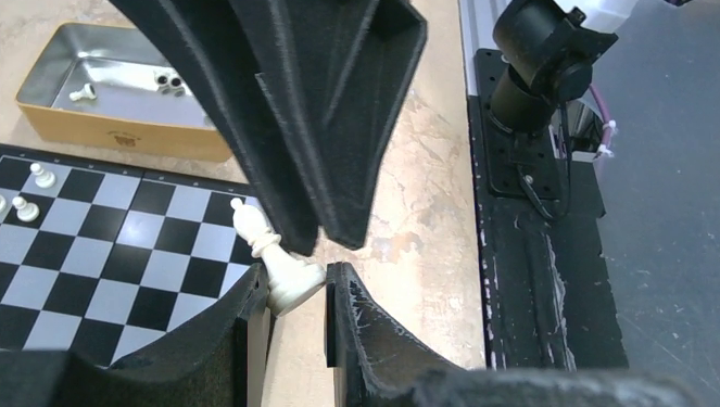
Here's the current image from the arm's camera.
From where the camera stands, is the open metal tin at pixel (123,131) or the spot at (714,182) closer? The open metal tin at pixel (123,131)
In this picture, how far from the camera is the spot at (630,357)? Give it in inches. 15.5 inches
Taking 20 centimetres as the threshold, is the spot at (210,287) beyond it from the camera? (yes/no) Yes
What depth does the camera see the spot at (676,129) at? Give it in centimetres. 53.4 centimetres
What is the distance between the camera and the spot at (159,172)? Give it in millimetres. 408 millimetres
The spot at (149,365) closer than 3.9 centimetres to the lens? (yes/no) No
